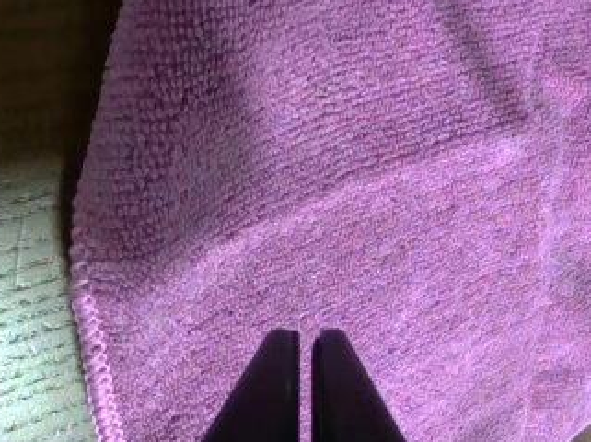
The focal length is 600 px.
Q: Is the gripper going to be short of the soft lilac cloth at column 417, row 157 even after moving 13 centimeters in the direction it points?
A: no
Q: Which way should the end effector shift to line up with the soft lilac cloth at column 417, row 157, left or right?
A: right
